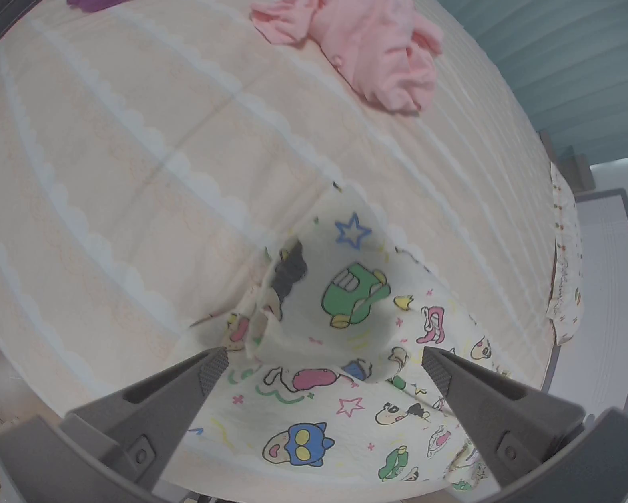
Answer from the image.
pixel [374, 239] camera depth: 6 in
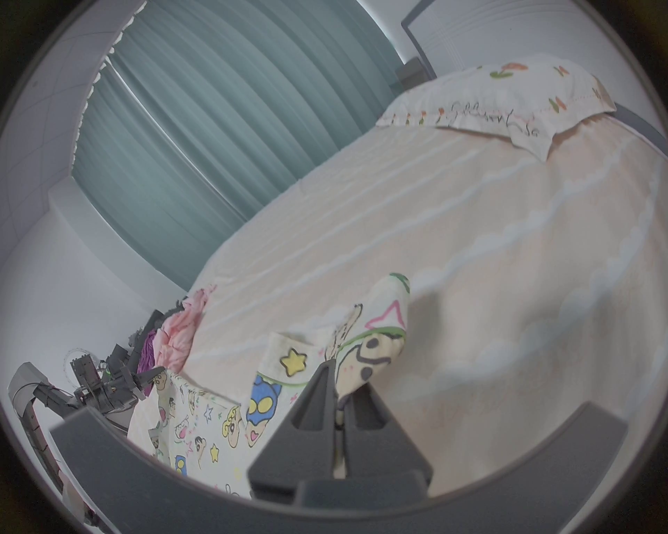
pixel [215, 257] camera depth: 44 in
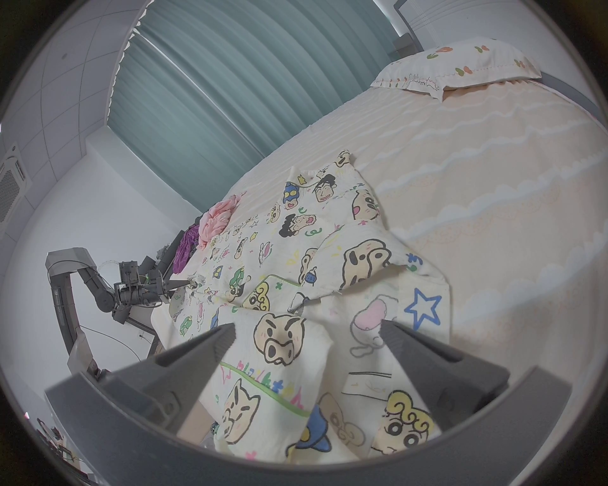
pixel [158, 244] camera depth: 78 in
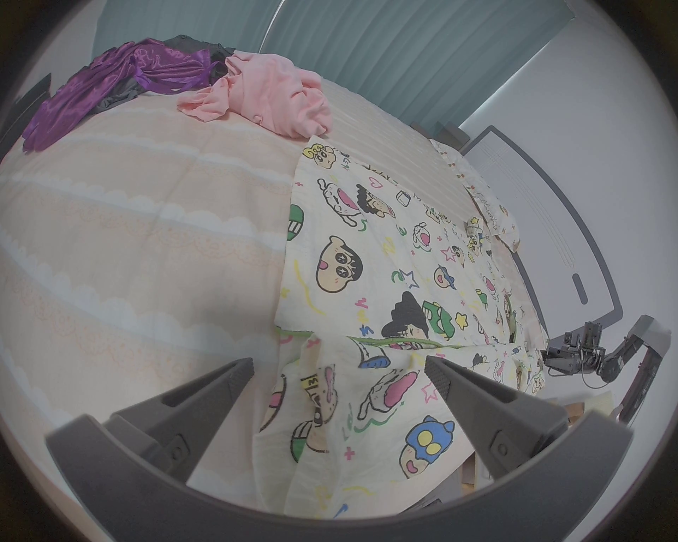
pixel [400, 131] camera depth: 27 in
